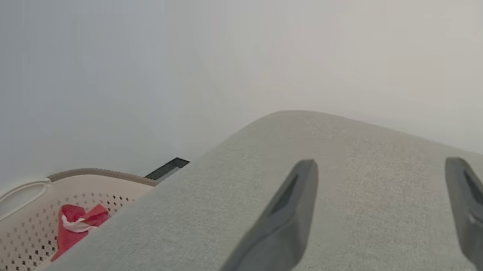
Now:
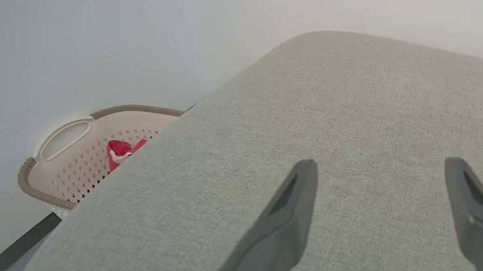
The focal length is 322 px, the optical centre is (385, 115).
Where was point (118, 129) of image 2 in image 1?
[74, 193]
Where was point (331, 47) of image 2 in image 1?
[302, 128]
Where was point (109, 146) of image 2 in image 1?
[62, 210]
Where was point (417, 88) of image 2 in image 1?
[379, 175]
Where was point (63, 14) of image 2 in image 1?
[40, 76]
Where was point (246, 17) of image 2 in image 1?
[223, 87]
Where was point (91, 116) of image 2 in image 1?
[48, 178]
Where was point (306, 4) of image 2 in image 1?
[283, 80]
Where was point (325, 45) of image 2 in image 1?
[296, 126]
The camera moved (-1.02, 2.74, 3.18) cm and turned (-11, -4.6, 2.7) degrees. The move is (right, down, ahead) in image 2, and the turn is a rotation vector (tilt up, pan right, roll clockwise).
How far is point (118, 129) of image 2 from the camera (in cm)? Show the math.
In image 1: (74, 193)
Lens distortion: too large to triangulate
Estimated depth ≈ 62.0 cm
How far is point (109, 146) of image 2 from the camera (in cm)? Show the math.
In image 1: (62, 210)
Lens distortion: too large to triangulate
Estimated depth ≈ 59.1 cm
